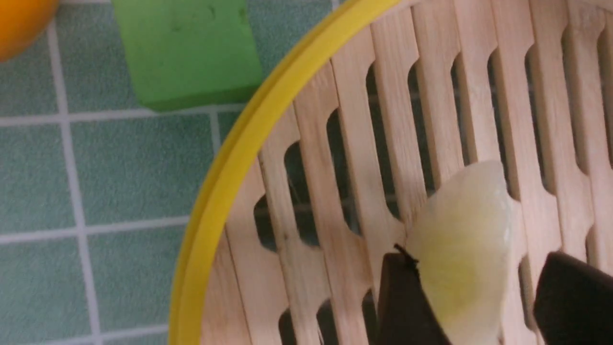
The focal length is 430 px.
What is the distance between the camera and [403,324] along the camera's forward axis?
86mm

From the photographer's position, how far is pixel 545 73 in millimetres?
146

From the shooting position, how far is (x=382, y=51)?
0.13 meters

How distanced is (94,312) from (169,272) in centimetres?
2.9

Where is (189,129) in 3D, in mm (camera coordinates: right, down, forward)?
(-43, -17, 156)

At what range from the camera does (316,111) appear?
0.422 ft

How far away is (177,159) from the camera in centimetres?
15.6

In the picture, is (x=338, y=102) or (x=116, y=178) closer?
(x=338, y=102)

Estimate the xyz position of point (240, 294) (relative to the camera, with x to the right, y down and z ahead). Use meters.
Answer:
(-0.020, 0.033, 0.124)

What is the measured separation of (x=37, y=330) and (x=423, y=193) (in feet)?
0.46

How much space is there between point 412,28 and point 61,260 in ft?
0.46

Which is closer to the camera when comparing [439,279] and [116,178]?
[439,279]

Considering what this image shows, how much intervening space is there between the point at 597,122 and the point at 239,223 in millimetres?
127

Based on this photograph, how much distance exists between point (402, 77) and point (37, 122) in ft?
0.40

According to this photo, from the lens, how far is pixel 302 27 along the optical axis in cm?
15.8

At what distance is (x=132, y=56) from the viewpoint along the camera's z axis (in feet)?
0.39

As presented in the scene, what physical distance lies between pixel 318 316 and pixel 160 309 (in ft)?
0.20

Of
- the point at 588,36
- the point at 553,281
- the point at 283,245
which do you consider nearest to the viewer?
the point at 553,281

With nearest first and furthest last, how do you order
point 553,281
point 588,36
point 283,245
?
point 553,281 < point 283,245 < point 588,36

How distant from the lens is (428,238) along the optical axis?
0.432 feet

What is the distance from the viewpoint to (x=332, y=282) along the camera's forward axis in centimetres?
13.3

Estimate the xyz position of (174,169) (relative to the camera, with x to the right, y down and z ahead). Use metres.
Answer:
(-0.049, -0.003, 0.156)

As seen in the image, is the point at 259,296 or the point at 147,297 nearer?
the point at 259,296
